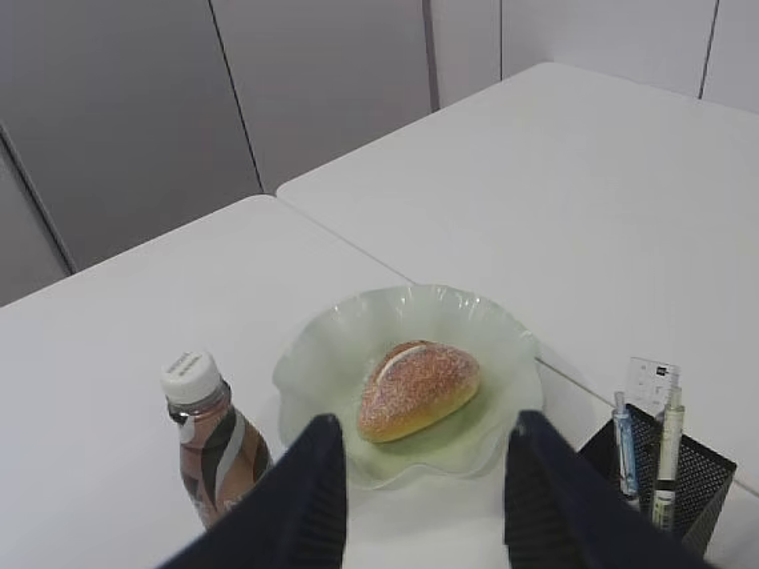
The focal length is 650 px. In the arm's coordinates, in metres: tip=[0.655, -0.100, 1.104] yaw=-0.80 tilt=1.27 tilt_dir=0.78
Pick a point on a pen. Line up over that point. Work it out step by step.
Pen: at (673, 420)
Going straight down, the gripper lands: below the picture
Gap right in the picture ≈ 0.137 m
Gap up in the picture ≈ 0.154 m
Picture right, in the arm's axes = (cos(yaw), sin(yaw)) = (cos(-0.80), sin(-0.80)) = (0.697, -0.717)
Picture up, in the arm's axes = (-sin(yaw), cos(yaw)) = (0.717, 0.697)
Move = gap right * picture right + gap up * picture up = 0.137 * (0.697, -0.717) + 0.154 * (0.717, 0.697) = (0.206, 0.009) m
New position = tip + move = (0.655, -0.100) + (0.206, 0.009) = (0.861, -0.091) m
Distance to move = sqrt(0.206^2 + 0.009^2) = 0.206 m
Lined up before moving (within 0.02 m)? 0.206 >= 0.02, so no
